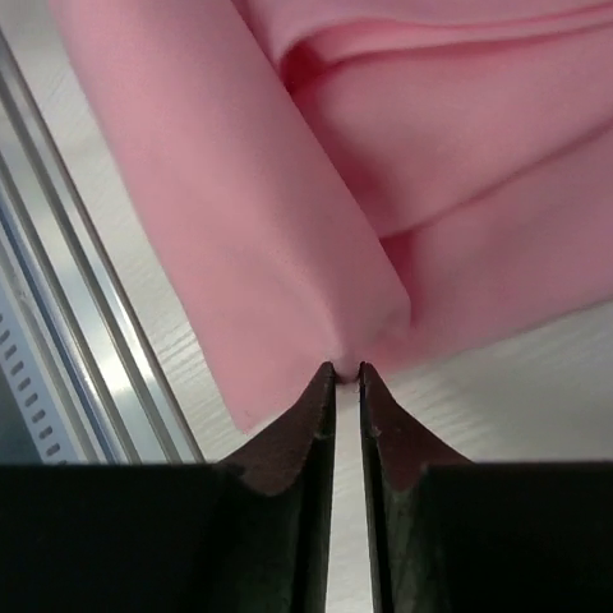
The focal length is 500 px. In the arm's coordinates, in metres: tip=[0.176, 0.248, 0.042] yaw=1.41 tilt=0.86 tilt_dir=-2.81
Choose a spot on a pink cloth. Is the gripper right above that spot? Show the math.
Pink cloth: at (393, 184)
Spot straight below the gripper: (346, 377)
Error right in the picture ≈ 0.004 m
Error up in the picture ≈ 0.058 m
Picture right, in the arm's axes = (cos(yaw), sin(yaw)) = (cos(1.41), sin(1.41)) = (0.160, 0.987)
Picture up, in the arm's axes = (-sin(yaw), cos(yaw)) = (-0.987, 0.160)
Move = error right × picture right + error up × picture up = 0.004 × (0.160, 0.987) + 0.058 × (-0.987, 0.160) = (-0.057, 0.013) m
Goal = tip + move = (0.176, 0.248) + (-0.057, 0.013) = (0.119, 0.261) m
Distance to move = √((-0.057)² + 0.013²) = 0.058 m
Lined up (within 0.02 m)? 0.058 ≥ 0.02, so no
